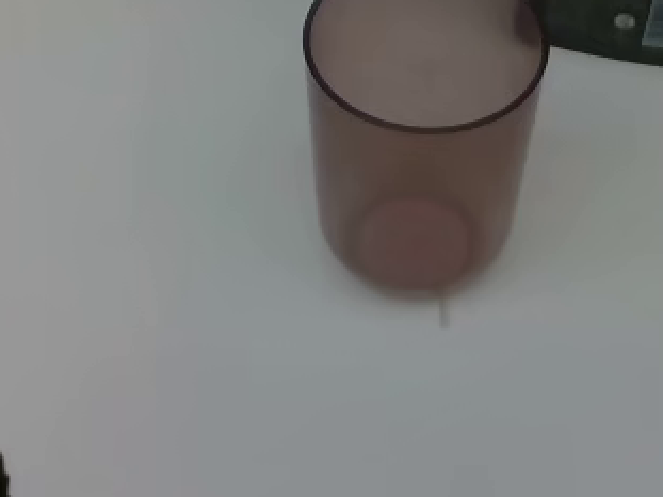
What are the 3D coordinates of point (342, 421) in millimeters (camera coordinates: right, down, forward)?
(3, 52, 397)

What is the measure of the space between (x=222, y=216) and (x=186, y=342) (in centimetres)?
4.9

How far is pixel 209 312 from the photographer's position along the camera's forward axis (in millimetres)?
418

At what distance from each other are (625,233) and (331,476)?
0.435 ft

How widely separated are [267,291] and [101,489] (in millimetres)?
81

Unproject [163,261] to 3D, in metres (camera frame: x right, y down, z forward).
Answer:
(-0.055, 0.004, 0.428)

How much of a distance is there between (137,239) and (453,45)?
0.415ft

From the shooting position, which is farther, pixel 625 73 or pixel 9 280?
pixel 625 73

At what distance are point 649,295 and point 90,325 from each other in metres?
0.180

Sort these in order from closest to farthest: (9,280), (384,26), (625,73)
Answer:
(384,26) → (9,280) → (625,73)

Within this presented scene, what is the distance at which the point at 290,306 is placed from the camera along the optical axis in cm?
41.9

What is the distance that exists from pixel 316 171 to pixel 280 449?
8.4 centimetres

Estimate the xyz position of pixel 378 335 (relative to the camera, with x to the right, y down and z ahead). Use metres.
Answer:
(0.015, 0.028, 0.413)

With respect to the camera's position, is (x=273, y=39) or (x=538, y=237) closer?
(x=538, y=237)

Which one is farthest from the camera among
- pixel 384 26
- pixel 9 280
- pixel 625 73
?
pixel 625 73

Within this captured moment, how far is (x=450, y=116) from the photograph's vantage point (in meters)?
0.391

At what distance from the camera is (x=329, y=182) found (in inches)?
15.15

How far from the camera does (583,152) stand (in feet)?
1.493

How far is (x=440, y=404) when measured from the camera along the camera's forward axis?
1.313 feet

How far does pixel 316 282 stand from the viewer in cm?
42.4

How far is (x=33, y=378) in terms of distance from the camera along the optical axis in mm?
404

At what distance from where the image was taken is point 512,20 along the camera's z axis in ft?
1.195

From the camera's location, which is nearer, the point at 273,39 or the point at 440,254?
the point at 440,254
